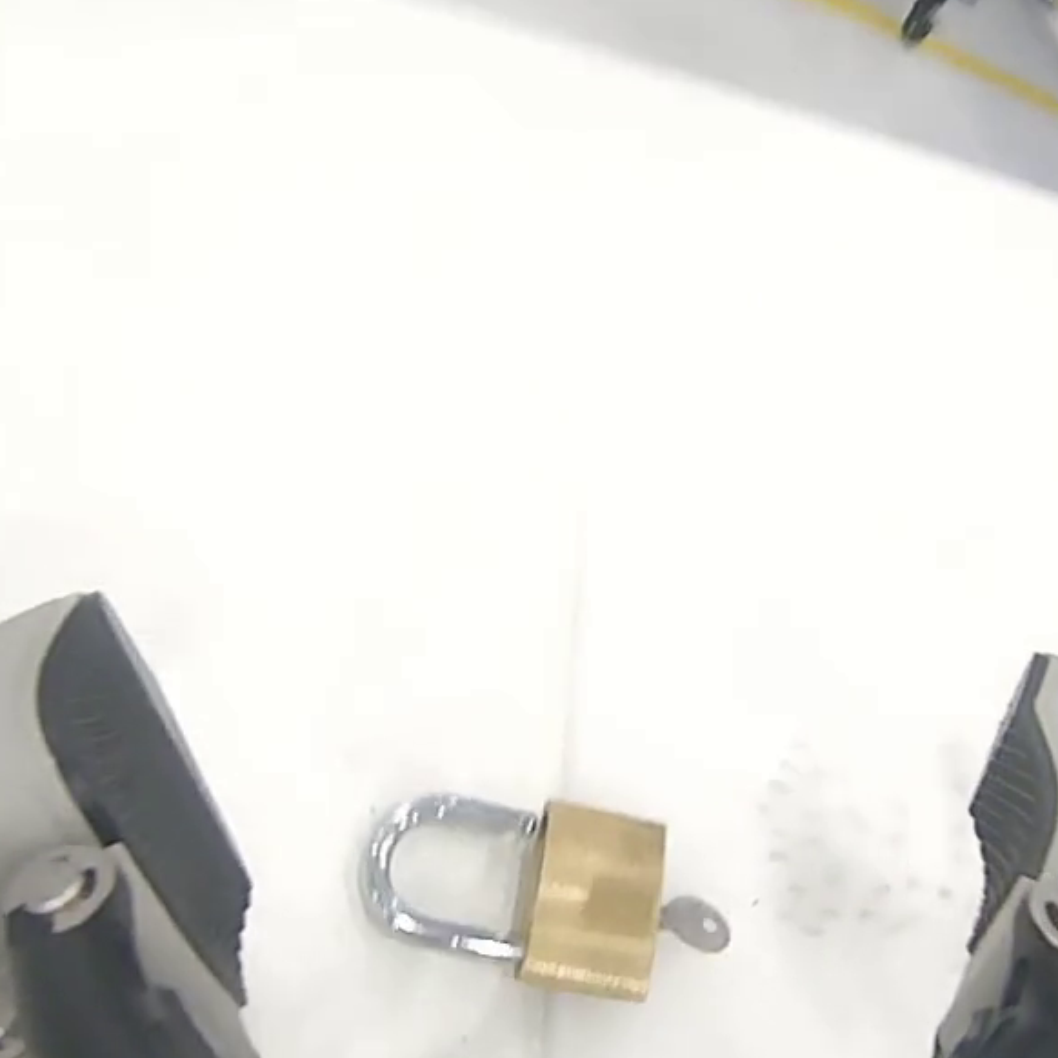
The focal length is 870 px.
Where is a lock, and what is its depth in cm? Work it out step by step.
Location: (584, 929)
Endpoints: (525, 981), (567, 802)
Size in the image = √((567 − 525)² + (981 − 802)²) = 184 px
Actual size ≈ 4.3 cm
Depth = focal length × actual size / size in the image = 870 × 4.3 / 184 = 20.3 cm
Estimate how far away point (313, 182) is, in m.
0.26
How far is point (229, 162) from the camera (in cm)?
25.0
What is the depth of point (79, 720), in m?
0.09
